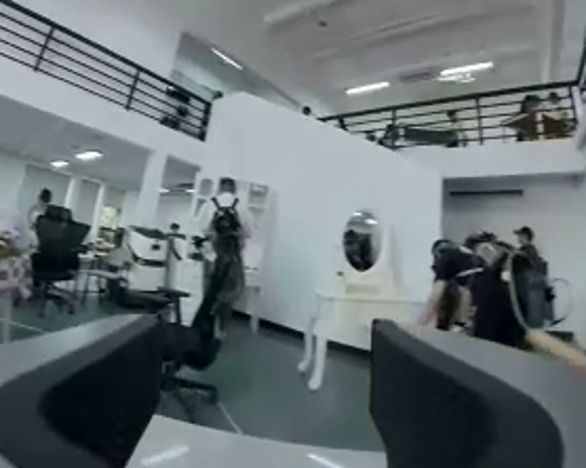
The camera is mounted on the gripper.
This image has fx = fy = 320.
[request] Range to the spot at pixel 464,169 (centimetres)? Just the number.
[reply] 422.5
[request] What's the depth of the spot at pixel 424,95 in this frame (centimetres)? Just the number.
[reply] 735.9
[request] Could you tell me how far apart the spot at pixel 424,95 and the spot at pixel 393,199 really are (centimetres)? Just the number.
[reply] 549.6
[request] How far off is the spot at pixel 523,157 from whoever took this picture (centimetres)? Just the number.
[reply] 378.0
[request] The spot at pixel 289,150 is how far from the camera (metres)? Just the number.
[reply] 4.261
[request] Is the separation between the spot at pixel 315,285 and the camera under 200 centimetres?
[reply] no
